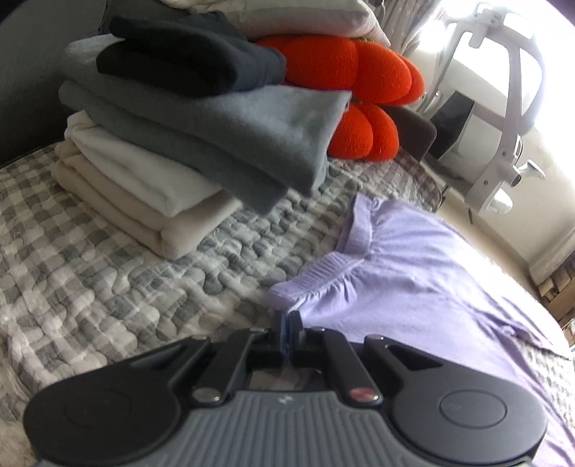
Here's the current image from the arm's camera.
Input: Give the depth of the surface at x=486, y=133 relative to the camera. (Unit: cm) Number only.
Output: 61.9
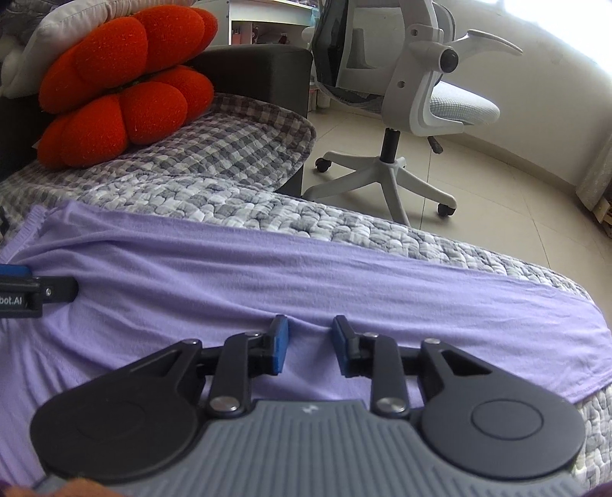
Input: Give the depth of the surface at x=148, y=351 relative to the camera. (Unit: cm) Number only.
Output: 14.1
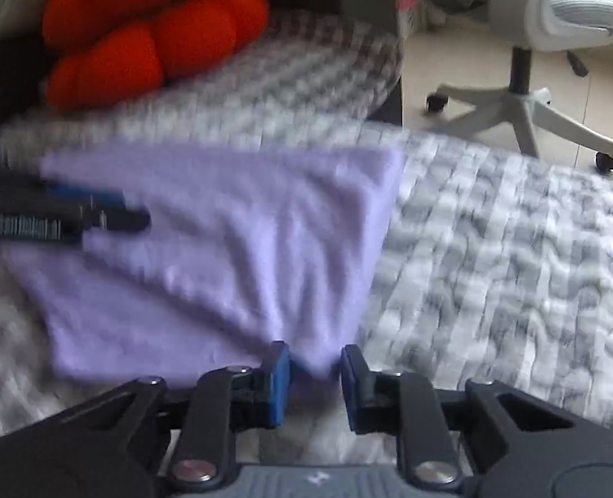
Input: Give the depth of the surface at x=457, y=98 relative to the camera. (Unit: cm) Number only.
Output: 102.7
